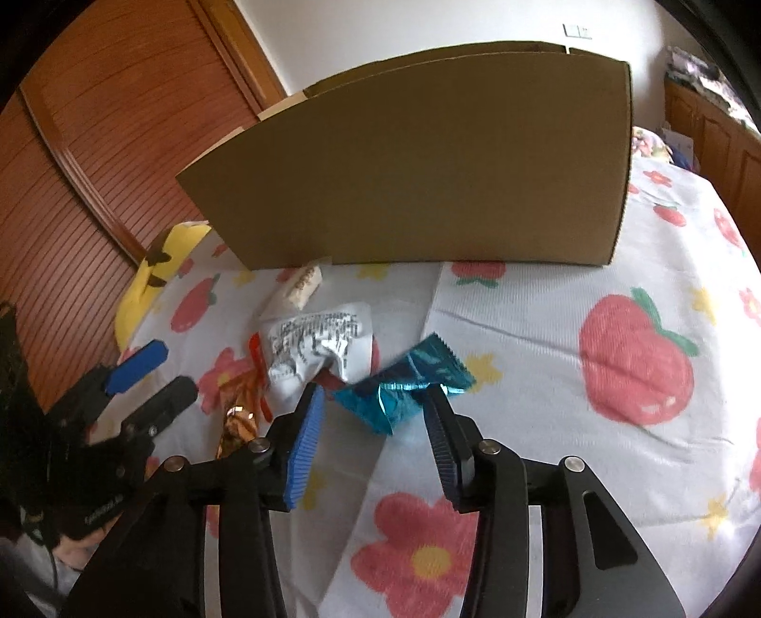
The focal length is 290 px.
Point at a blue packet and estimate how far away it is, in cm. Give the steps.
Position in the image: (381, 400)
Edge pixels: (390, 365), (419, 412)
Span in pixels = √((419 - 390)² + (412 - 365)²) = 55 px
Real span ≈ 2.5 cm
Distance from the camera = focal length × real span / span in pixels = 290 × 2.5 / 55 = 13.2 cm
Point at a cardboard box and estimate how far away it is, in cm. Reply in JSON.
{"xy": [482, 151], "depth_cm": 11.2}
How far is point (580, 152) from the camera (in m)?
0.091
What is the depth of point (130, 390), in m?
0.228
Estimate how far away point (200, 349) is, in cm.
21.9
